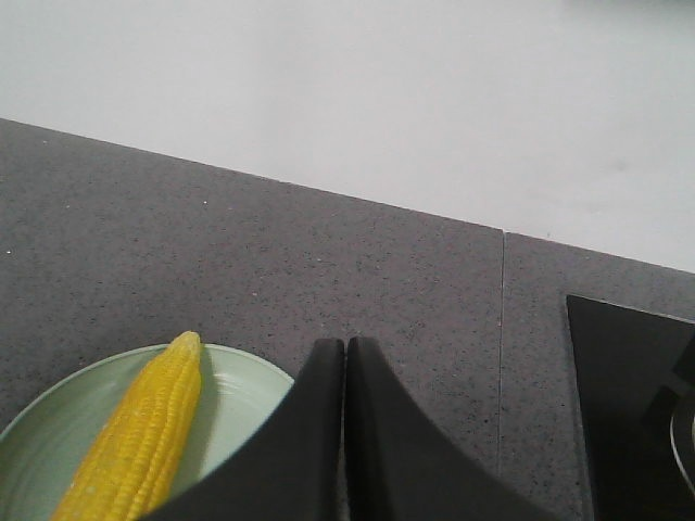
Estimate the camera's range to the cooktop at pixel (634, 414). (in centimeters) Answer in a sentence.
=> In this image, the depth of the cooktop at pixel (634, 414) is roughly 40.8 centimeters.
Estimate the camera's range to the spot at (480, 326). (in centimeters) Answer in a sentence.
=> In this image, the depth of the spot at (480, 326) is roughly 46.0 centimeters.
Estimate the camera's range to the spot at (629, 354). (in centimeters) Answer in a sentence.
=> In this image, the depth of the spot at (629, 354) is roughly 46.4 centimeters.
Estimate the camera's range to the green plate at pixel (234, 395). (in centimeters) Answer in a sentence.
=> In this image, the depth of the green plate at pixel (234, 395) is roughly 36.0 centimeters.
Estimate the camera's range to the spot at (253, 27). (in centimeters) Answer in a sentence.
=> In this image, the depth of the spot at (253, 27) is roughly 57.4 centimeters.
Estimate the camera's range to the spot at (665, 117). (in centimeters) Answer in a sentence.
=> In this image, the depth of the spot at (665, 117) is roughly 51.0 centimeters.
